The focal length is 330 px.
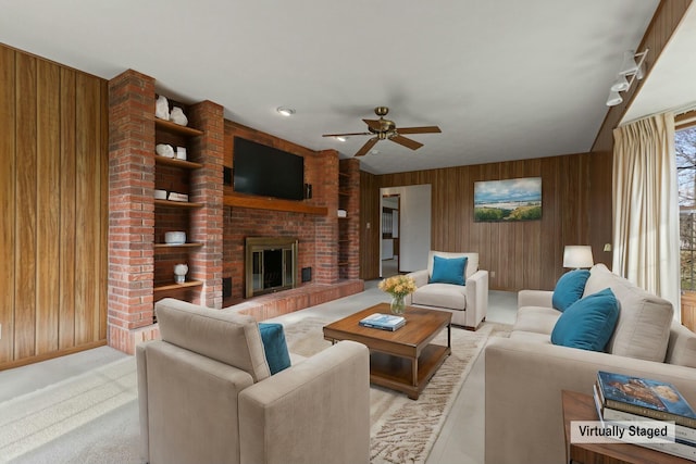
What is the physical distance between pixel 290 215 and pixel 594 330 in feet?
14.5

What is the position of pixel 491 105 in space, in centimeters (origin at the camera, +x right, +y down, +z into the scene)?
(158, -139, 360)

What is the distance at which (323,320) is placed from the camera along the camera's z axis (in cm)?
410

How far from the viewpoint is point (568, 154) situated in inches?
227

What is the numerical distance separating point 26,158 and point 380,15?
297cm

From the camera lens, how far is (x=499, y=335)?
11.6ft

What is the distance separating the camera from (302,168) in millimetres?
5355

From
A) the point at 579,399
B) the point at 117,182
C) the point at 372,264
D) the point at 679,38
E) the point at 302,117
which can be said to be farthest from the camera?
the point at 372,264

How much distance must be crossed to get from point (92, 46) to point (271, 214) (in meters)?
2.85

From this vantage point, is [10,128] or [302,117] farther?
[302,117]

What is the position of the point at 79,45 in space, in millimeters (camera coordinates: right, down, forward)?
(-2073, -1446, 2518)

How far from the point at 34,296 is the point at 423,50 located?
373 cm

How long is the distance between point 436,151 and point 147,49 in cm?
432

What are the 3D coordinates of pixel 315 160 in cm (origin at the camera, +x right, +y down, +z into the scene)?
(-56, -126, 572)

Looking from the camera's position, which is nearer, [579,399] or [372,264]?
[579,399]

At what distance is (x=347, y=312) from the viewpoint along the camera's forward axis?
4.55m

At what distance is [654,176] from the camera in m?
3.00

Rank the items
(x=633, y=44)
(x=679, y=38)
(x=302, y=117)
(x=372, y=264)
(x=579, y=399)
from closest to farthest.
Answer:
(x=579, y=399)
(x=679, y=38)
(x=633, y=44)
(x=302, y=117)
(x=372, y=264)

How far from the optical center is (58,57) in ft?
8.81

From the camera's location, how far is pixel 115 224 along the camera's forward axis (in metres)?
3.05

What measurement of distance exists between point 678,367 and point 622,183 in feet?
9.22

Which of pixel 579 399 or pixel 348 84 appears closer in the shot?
pixel 579 399

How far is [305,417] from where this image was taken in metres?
1.16
